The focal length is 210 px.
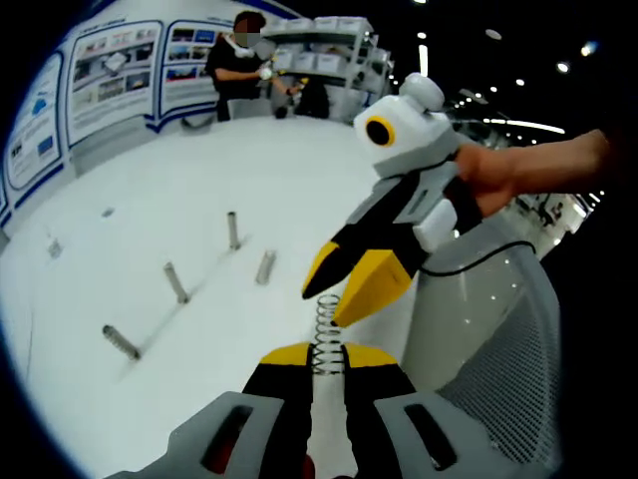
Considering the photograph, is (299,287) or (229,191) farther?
(229,191)

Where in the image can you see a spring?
(323, 327)

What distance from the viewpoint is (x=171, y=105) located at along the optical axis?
139.0 cm

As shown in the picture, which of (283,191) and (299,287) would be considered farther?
(283,191)

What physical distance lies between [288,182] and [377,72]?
124.03 inches

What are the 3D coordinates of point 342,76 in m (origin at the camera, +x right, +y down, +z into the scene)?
(0.204, -1.714, 1.658)

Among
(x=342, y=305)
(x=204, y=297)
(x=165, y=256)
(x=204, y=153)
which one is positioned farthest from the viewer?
(x=204, y=153)

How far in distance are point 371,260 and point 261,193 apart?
1.180 ft

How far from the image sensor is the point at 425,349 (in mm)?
216

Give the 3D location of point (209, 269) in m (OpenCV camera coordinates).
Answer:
(-0.149, 0.033, 0.251)

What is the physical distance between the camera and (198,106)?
1.700 meters

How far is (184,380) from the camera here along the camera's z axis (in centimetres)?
14.1

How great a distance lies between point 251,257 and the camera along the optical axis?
11.11 inches

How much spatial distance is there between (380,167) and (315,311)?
17.0 centimetres

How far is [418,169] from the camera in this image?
0.146 metres

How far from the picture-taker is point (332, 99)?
1.973 m

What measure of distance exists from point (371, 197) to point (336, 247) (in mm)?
61

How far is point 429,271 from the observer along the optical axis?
317mm
